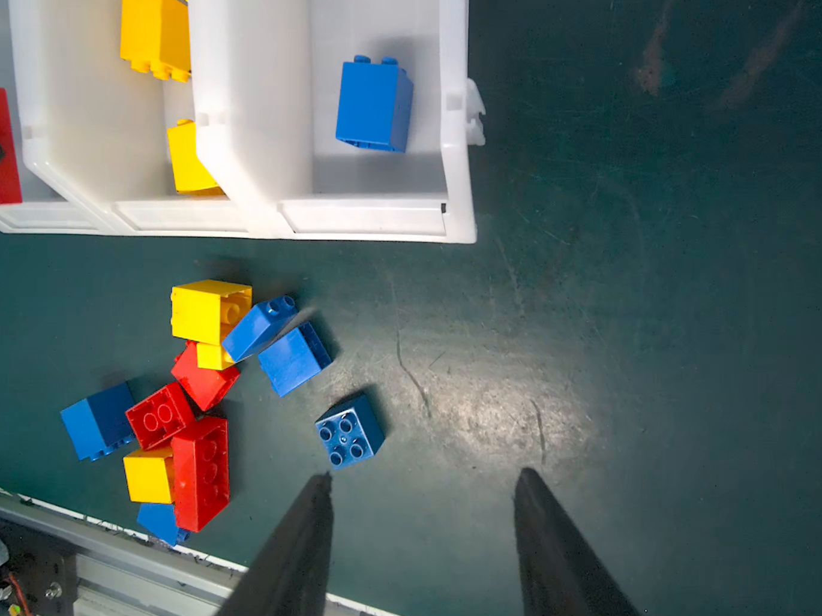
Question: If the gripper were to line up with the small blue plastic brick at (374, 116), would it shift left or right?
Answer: left

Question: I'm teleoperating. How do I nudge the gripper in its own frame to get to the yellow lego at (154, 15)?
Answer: 0.156 meters to the left, 0.106 meters up, 0.228 meters forward

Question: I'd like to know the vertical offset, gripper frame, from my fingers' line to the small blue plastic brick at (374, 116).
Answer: 0.059 meters up

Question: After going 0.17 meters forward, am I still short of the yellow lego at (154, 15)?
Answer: yes

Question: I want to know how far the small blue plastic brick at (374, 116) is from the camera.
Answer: ~0.216 meters

